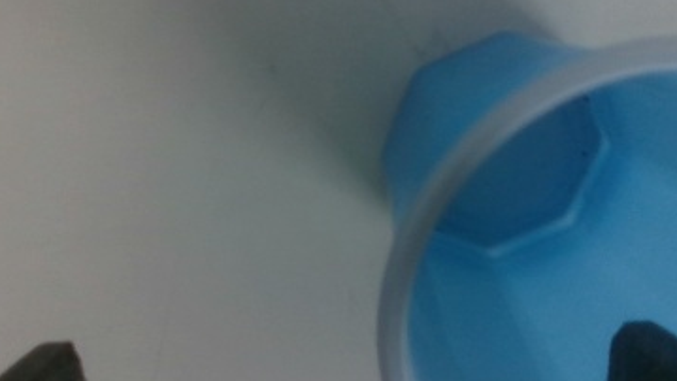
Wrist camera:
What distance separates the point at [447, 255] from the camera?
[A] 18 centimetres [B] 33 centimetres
A
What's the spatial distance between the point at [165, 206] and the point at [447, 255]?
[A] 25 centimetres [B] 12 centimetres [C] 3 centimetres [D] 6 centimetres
D
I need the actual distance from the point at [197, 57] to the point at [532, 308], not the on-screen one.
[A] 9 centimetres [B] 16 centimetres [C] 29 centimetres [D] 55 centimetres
A
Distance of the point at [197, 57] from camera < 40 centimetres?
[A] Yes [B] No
A
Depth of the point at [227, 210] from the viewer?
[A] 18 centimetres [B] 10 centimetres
A
